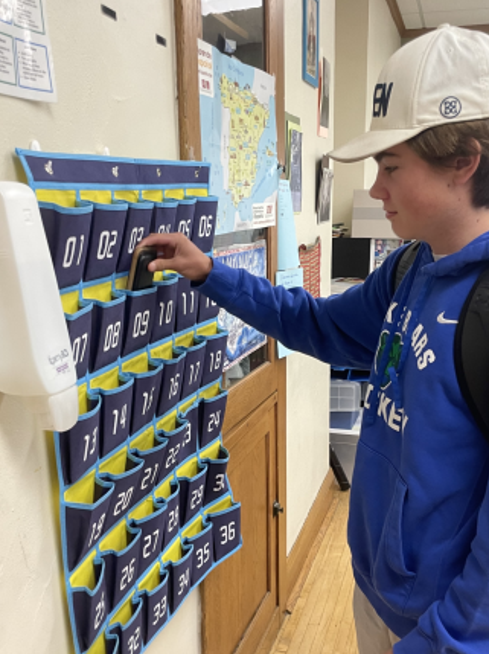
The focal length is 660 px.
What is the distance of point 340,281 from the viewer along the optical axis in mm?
4275

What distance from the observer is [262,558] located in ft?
6.41

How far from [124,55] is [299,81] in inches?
50.5

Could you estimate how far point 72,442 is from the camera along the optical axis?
87 cm

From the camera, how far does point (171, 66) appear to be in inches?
48.5

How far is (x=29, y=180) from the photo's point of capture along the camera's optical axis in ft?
2.62

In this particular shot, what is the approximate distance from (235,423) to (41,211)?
94 cm

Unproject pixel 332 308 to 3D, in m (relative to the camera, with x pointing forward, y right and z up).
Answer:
(1.40, 0.19, 0.04)

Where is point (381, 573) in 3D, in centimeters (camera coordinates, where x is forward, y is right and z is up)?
(104, 22, -40)

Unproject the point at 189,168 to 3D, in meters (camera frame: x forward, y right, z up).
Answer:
(1.23, -0.10, 0.29)

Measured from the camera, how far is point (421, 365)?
0.97m

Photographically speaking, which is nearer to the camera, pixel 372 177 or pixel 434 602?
pixel 434 602

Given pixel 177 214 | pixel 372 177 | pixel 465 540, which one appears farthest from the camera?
pixel 372 177

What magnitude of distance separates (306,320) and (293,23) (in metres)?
1.18

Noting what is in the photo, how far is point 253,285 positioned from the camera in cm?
137

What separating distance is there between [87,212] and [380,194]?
18.0 inches

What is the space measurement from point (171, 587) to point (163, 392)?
1.26 feet

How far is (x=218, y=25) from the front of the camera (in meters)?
1.49

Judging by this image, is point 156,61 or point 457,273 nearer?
point 457,273

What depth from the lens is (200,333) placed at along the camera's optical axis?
1299 millimetres

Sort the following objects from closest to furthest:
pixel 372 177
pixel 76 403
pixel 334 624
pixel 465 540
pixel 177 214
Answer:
pixel 76 403 < pixel 465 540 < pixel 177 214 < pixel 334 624 < pixel 372 177

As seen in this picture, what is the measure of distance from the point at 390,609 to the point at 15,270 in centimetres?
82

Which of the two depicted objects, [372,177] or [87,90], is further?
[372,177]
